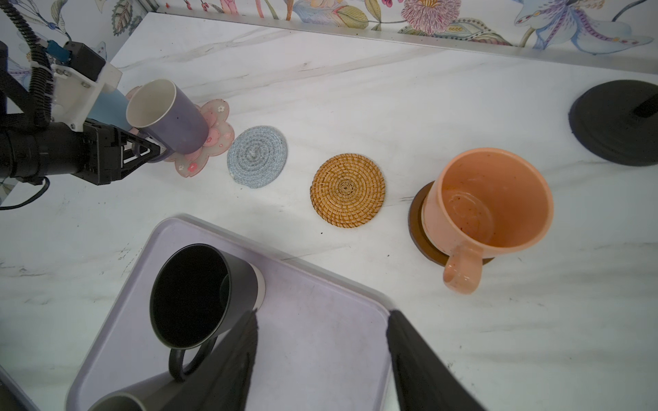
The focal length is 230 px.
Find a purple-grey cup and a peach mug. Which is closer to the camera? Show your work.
Purple-grey cup: at (156, 109), depth ≈ 39.3 cm
Peach mug: at (487, 206), depth ≈ 27.2 cm
Comparison: 27.2 < 39.3
Closer: peach mug
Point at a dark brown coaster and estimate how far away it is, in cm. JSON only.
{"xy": [430, 251], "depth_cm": 28.1}
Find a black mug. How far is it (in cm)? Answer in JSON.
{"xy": [209, 286], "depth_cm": 29.3}
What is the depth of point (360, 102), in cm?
38.6
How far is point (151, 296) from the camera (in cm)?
22.8
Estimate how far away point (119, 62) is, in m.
0.559
